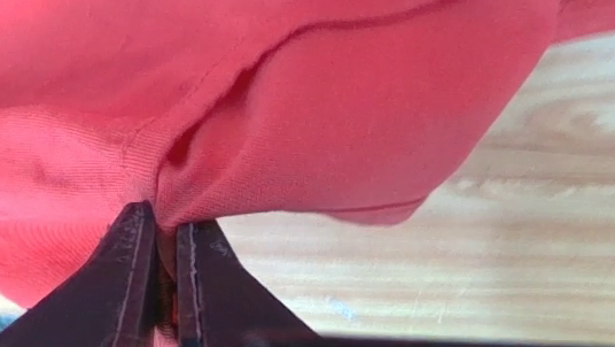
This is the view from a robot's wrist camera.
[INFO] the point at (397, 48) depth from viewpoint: 7 in
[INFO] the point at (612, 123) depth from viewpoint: 8 in
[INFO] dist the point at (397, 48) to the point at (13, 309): 7 in
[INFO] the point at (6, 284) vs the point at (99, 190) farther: the point at (6, 284)
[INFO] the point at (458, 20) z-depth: 7 in
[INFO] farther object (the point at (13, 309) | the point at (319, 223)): the point at (13, 309)
